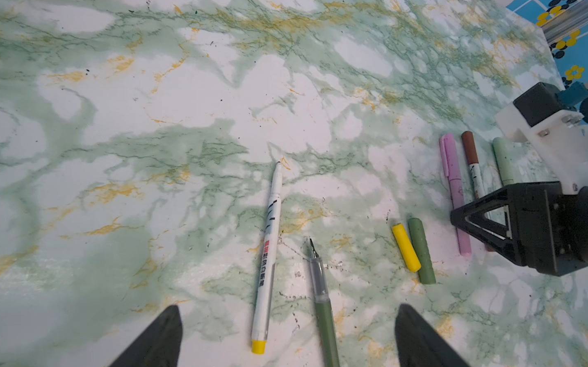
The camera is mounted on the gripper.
Guess how far the point at (268, 339) is from the lens. Use a full sentence. From where the picture was taken, the point at (268, 339) is about 203 millimeters away.
From this vantage point, how far off is the point at (65, 102)? Use a full sentence. The camera sees the point at (65, 102) at a depth of 177 millimeters.
Tell me the distance from the viewpoint to the dark green cap at (422, 249). Use a full sentence. Looking through the camera, the dark green cap at (422, 249) is about 274 millimeters away.
What distance separates the dark green cap at (422, 249) from the dark green pen at (326, 328)? Use a full sentence. The distance from the dark green cap at (422, 249) to the dark green pen at (326, 328) is 124 millimeters.
Could you estimate how far the point at (382, 179) is from the camera? Use a full sentence. The depth at the point at (382, 179) is 288 millimeters.
From the camera's point of view, which is nearer: the point at (461, 202) or the dark green pen at (326, 328)? Use a full sentence. Looking at the point at (461, 202) and the dark green pen at (326, 328), what sits nearer the lens is the dark green pen at (326, 328).
For the point at (550, 79) and the white pen at (268, 257), which is farther from the camera? Use a full sentence. For the point at (550, 79) versus the white pen at (268, 257), the deeper object is the point at (550, 79).
